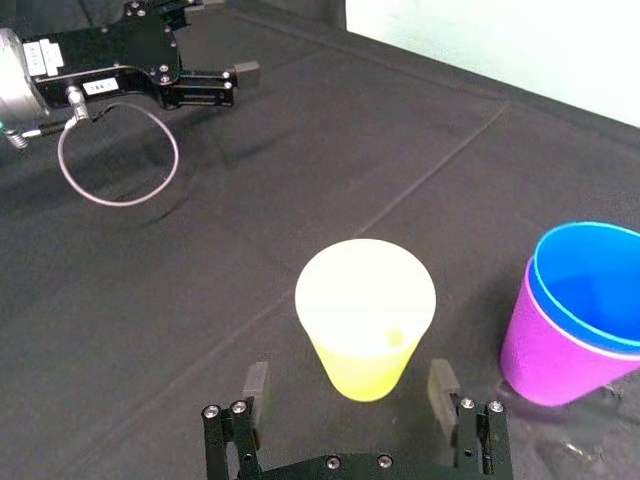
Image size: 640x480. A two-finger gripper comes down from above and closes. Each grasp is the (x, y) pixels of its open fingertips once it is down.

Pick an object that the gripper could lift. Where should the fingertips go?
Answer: [[281, 320], [449, 326]]

